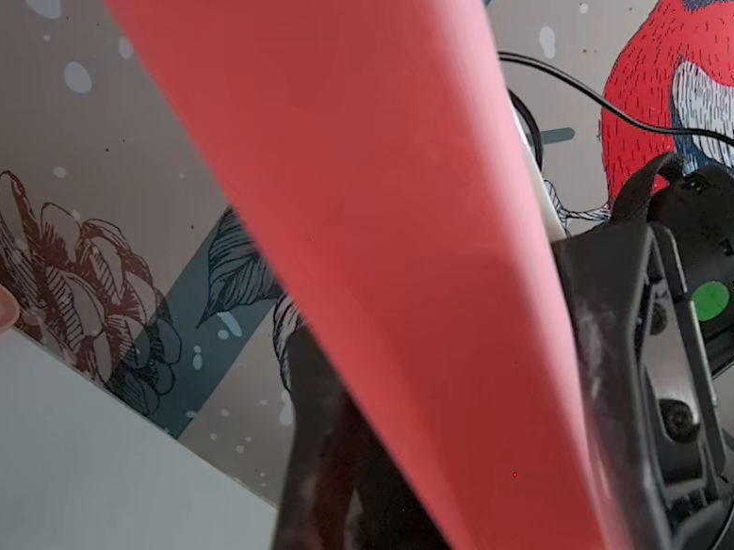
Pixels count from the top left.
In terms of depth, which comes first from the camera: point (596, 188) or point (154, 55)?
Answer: point (154, 55)
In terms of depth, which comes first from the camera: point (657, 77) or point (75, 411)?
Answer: point (657, 77)
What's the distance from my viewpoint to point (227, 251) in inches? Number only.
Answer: 25.9
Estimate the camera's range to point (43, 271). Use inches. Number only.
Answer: 27.7
